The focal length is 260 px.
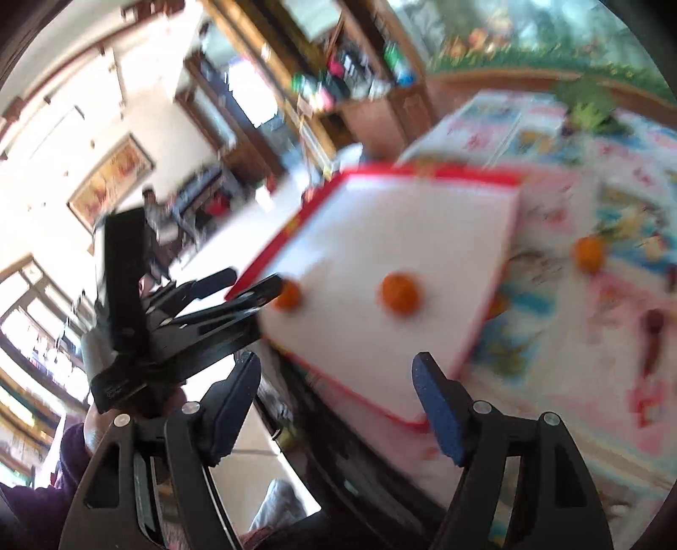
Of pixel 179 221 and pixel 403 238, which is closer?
pixel 403 238

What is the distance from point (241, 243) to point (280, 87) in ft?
4.993

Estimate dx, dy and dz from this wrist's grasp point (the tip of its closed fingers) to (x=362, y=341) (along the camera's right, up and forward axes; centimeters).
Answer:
(1.9, -0.5, 6.2)

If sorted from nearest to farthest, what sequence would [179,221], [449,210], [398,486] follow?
[398,486] < [449,210] < [179,221]

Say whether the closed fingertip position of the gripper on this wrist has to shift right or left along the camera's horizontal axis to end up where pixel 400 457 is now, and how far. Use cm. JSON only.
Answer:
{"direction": "right", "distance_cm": 3.7}

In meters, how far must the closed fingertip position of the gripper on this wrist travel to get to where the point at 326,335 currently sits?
0.081

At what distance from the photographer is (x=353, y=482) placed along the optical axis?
5.03 inches

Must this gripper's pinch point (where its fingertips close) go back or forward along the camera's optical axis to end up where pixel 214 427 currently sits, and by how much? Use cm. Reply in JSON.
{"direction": "back", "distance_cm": 6.5}

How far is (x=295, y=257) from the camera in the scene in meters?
0.302

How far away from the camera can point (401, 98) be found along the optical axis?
3.595 feet

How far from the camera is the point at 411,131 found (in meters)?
1.241

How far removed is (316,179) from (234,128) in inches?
67.94

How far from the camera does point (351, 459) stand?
0.139m

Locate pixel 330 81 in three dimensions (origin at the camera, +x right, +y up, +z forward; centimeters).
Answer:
(-3.2, 126.2, 123.8)

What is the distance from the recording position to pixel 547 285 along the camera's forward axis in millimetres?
147

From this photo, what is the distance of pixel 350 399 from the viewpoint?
0.550 ft

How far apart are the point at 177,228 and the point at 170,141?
1.938 metres

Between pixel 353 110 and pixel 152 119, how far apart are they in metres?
4.094

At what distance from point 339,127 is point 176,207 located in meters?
2.321

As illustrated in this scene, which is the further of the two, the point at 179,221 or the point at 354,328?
the point at 179,221

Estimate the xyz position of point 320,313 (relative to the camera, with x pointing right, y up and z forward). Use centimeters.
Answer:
(-1.3, -2.4, 22.8)

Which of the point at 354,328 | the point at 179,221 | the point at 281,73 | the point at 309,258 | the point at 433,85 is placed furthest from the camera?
the point at 179,221

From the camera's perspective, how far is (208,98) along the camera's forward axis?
7.940 ft

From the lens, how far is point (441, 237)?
22.2cm

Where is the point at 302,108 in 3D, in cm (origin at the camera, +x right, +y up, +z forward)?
(-24.1, 131.3, 159.2)

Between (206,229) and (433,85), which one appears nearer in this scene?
(433,85)

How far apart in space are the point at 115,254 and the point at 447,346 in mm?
208
